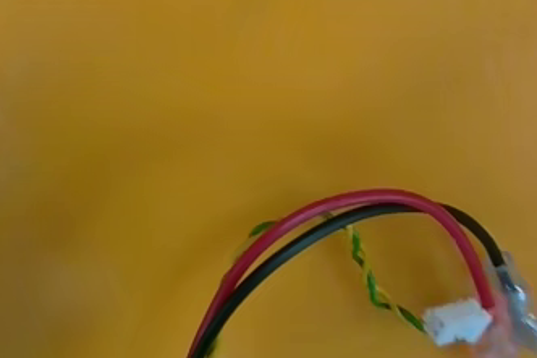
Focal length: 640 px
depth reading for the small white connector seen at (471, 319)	11.6 centimeters
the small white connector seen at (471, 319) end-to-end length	1.2 centimeters
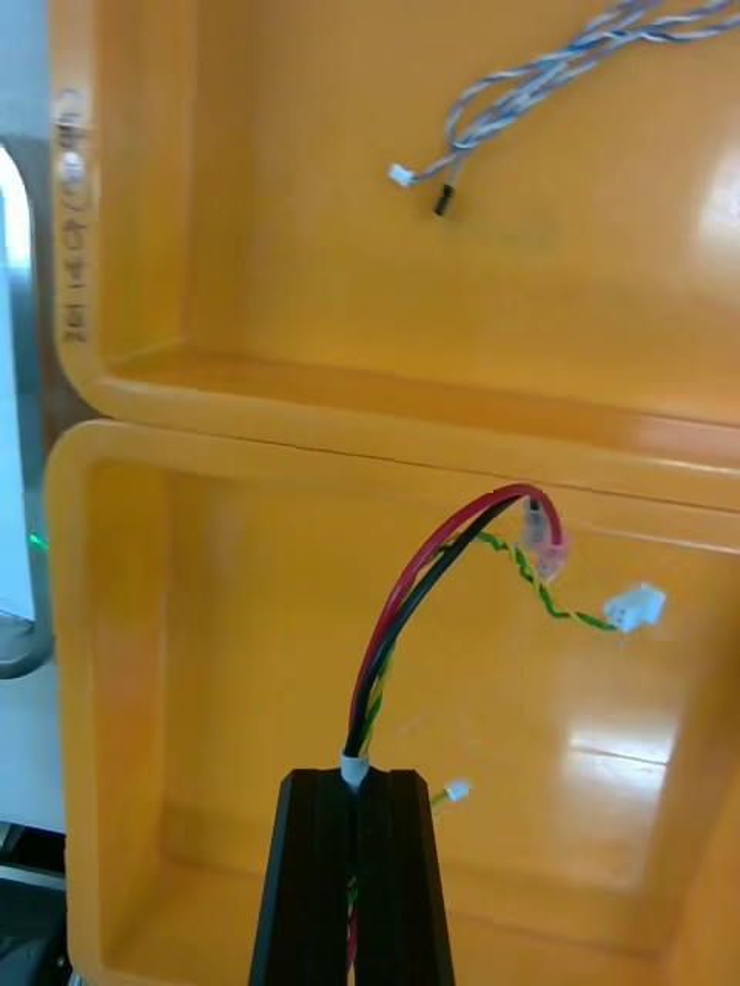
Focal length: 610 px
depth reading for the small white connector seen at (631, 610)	28.7 centimeters
